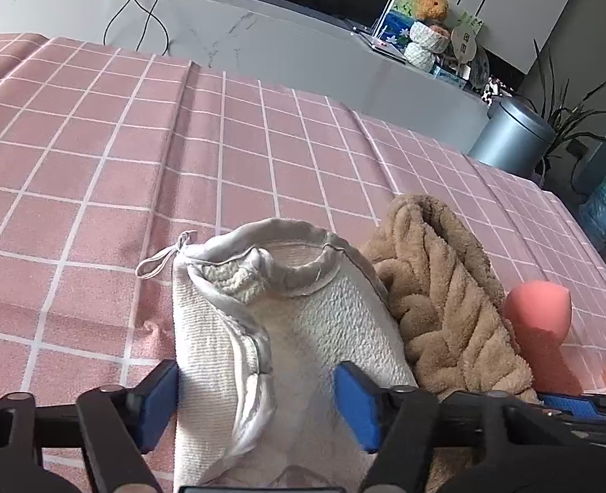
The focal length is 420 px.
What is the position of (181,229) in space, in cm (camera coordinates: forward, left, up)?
(23.3, 6.8, 1.0)

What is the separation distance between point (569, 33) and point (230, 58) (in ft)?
5.165

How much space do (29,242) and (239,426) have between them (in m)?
0.149

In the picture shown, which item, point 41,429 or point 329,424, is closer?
point 41,429

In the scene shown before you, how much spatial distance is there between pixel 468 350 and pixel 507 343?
0.017 meters

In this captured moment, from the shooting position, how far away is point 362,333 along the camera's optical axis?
0.499 feet

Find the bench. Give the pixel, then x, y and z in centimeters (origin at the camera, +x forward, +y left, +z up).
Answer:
(32, 175), at (21.8, 16.2, 4.6)

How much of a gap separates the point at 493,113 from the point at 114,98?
4.873 ft

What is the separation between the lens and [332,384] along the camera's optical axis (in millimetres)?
139

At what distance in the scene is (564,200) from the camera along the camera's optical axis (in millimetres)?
2090

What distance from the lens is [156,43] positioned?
1.191m

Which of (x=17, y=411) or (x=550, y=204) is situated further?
(x=550, y=204)

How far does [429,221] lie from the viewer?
23.3cm

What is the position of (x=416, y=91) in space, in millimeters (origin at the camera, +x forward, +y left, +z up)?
(1426, -414, 556)

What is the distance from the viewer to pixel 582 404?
0.148 metres

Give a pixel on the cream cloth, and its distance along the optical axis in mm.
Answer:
[288,323], 145 mm

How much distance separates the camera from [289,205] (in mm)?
289

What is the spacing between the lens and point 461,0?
55.75 inches

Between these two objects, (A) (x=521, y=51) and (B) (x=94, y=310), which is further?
(A) (x=521, y=51)
